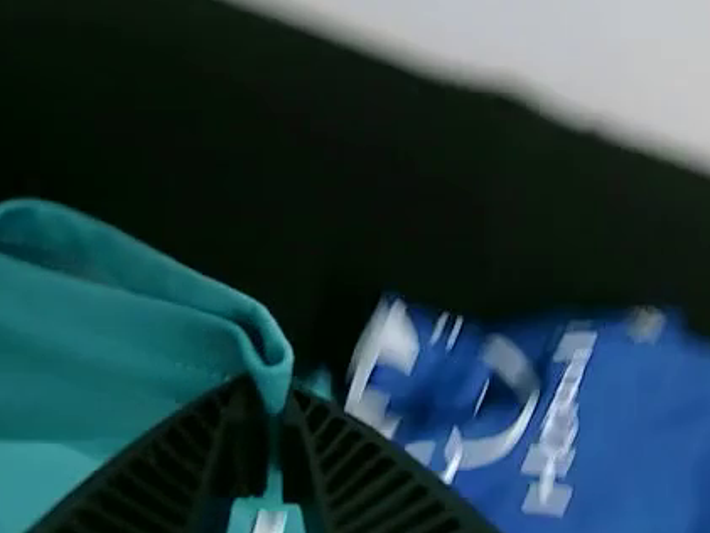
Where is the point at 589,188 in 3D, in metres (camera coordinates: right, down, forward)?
(0.109, -0.036, 0.359)

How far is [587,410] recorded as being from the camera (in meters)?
0.281

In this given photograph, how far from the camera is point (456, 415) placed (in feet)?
0.874

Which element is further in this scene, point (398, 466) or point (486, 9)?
point (486, 9)

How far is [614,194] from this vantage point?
361mm

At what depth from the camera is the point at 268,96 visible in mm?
329

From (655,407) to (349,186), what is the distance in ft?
0.487

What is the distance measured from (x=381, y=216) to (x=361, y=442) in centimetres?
21.7

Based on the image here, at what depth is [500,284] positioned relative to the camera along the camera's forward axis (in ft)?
1.073

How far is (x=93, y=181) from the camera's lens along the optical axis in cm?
29.3

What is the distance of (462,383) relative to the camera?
0.274m

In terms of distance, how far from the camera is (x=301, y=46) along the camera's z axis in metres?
0.342

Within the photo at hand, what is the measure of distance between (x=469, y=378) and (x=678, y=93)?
7.64 inches

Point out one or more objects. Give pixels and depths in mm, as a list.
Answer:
- blue shirt [579, 451]: 277 mm

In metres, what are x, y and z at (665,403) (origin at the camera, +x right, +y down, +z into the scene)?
(0.117, 0.052, 0.290)

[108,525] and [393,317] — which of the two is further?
[393,317]

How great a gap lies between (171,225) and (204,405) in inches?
7.11
